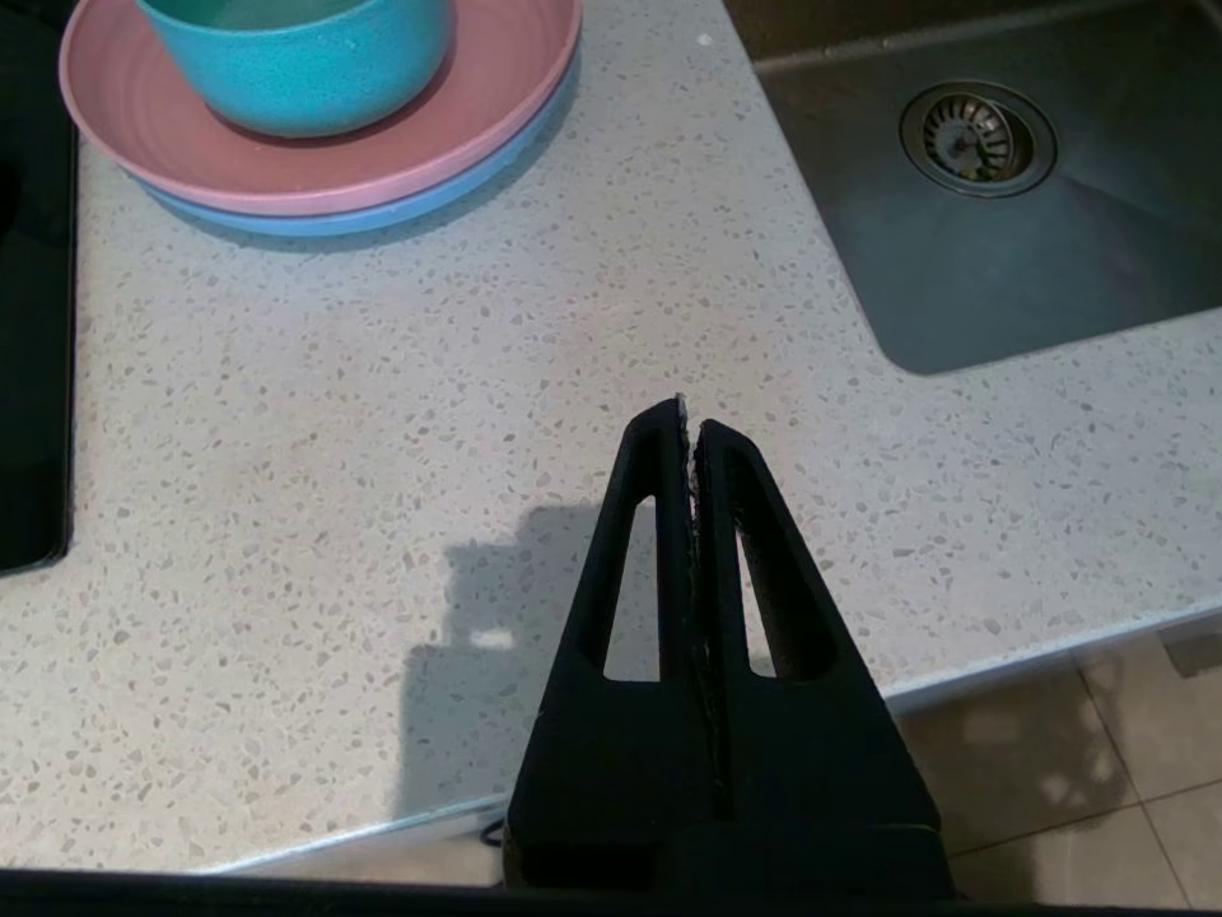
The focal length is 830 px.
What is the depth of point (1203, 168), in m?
0.620
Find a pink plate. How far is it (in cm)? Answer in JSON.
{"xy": [236, 170], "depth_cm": 31.5}
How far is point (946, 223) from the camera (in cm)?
60.4
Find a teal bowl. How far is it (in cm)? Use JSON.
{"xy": [303, 68], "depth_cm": 28.1}
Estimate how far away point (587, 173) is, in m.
0.332
